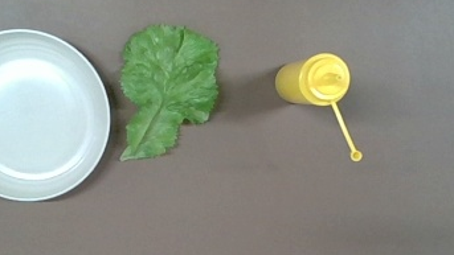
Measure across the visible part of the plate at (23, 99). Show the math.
True span: about 19.9 cm
Opposite edges: (23, 29), (23, 200)
Span in pixels = 200 - 29 = 171 px
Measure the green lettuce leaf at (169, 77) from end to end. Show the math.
True span: about 14.3 cm
Opposite edges: (169, 25), (169, 149)
Span in pixels = 149 - 25 = 124 px
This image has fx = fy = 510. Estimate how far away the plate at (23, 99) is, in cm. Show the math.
Depth = focal length * true span / span in pixels = 510 * 19.9 / 171 = 59.4 cm
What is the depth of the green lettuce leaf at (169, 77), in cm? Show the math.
Depth = focal length * true span / span in pixels = 510 * 14.3 / 124 = 58.8 cm
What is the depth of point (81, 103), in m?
0.60
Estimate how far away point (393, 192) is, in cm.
63.0
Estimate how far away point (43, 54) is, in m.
0.60
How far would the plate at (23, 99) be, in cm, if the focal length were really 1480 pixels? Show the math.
Depth = focal length * true span / span in pixels = 1480 * 19.9 / 171 = 172.2 cm
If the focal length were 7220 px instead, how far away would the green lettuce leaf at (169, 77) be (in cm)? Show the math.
Depth = focal length * true span / span in pixels = 7220 * 14.3 / 124 = 832.6 cm
